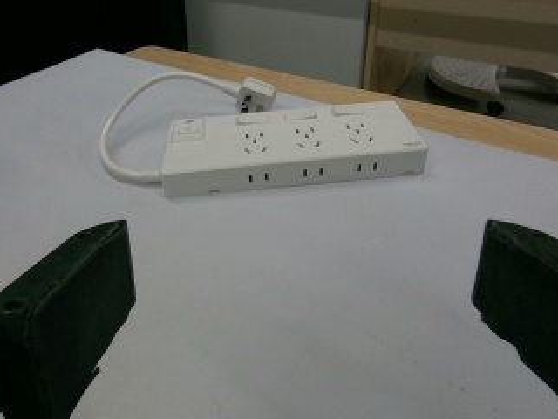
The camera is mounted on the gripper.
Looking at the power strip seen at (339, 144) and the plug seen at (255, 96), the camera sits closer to the power strip.
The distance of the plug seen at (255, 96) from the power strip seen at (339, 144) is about 11.4 cm.
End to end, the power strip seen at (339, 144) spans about 20.6 cm.
